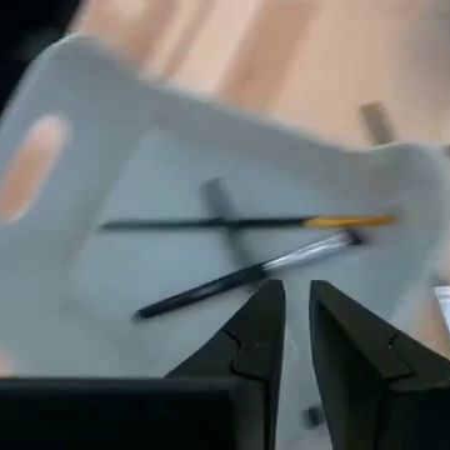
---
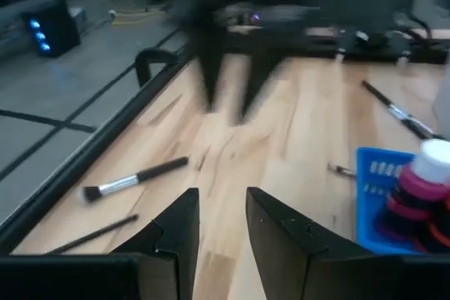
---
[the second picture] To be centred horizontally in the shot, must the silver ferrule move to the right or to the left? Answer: Right.
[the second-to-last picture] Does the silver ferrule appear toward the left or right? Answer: Right.
